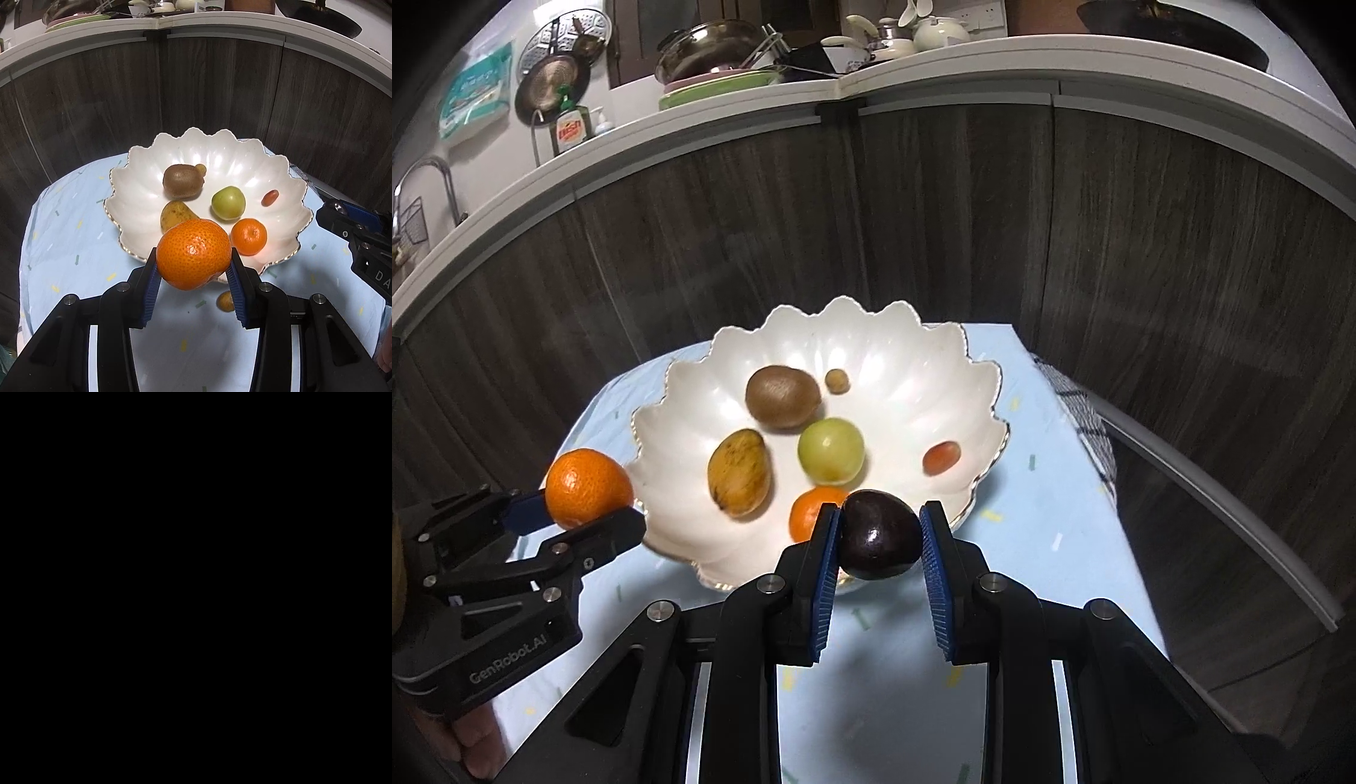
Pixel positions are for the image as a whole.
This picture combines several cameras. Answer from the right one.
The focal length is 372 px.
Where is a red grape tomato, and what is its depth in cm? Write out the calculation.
Location: (941, 458)
Opposite edges: (923, 467), (960, 448)
Size in the image = √((960 - 923)² + (467 - 448)²) = 42 px
Physical size ≈ 2.9 cm
Distance from the camera = focal length · physical size / size in the image = 372 · 2.9 / 42 = 25.7 cm
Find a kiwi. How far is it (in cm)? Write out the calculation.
Location: (783, 397)
Opposite edges: (783, 365), (783, 432)
Size in the image = 432 - 365 = 67 px
Physical size ≈ 5.5 cm
Distance from the camera = focal length · physical size / size in the image = 372 · 5.5 / 67 = 30.5 cm
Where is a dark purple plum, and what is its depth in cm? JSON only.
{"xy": [879, 536], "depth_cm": 10.2}
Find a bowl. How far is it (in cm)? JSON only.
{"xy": [934, 373], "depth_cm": 30.7}
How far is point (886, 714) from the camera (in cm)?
15.4
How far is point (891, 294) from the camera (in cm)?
64.0
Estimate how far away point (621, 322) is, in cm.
45.6
